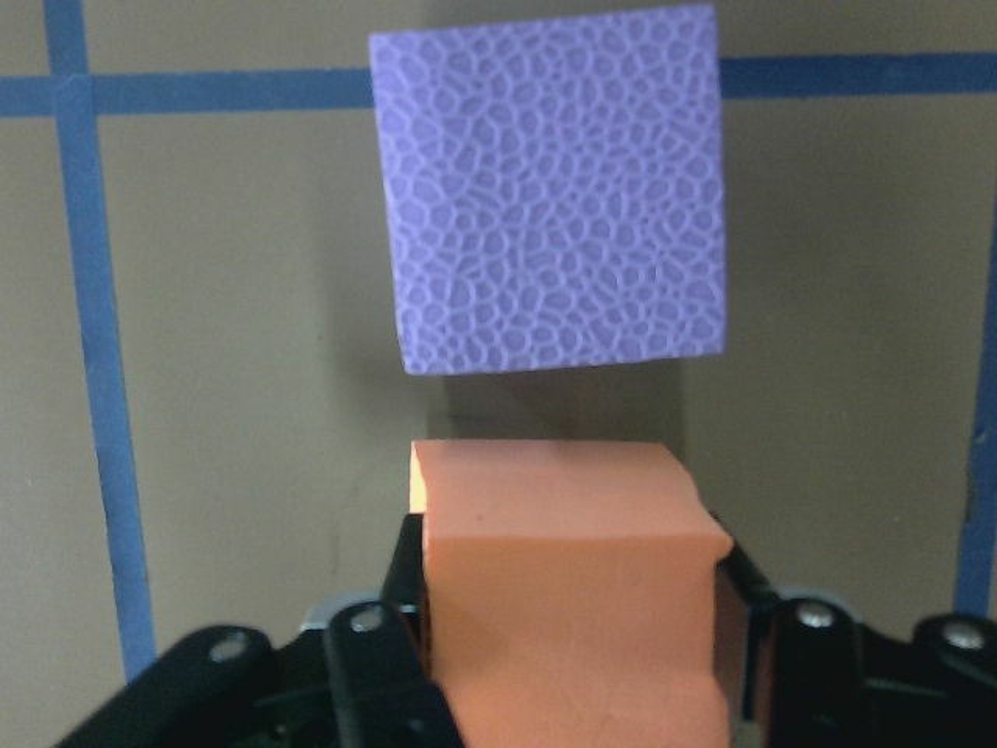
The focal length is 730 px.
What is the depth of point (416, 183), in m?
0.124
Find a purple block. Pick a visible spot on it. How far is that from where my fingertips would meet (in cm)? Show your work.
Where the fingertips would meet: pixel (563, 548), depth: about 15.9 cm
Purple block: pixel (552, 147), depth: about 12.3 cm
Ahead = object depth - fingertip depth = 12.3 - 15.9 = -3.6 cm
Right of the fingertips: about -0.5 cm
Down from the fingertips: about -7.7 cm
Distance = sqrt(ahead^2 + right^2 + down^2) = sqrt((-3.6)^2 + (-0.5)^2 + (-7.7)^2) = 8.5 cm
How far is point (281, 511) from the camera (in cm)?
20.2
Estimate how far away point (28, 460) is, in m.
0.199
